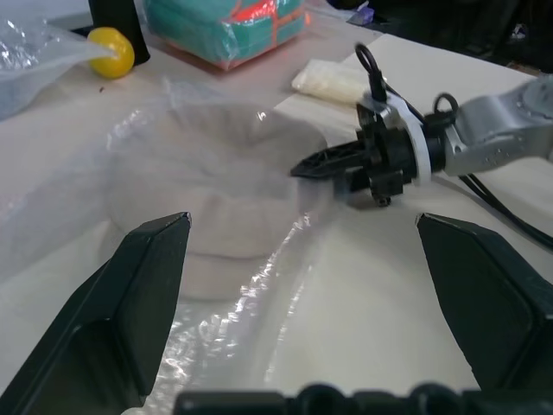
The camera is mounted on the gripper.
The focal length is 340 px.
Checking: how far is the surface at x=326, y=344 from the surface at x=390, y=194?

Around 149 millimetres.

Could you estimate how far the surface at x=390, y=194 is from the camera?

Around 313 millimetres.

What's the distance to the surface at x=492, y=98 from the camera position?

Around 286 millimetres.

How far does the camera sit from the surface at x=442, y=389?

Around 52 millimetres.

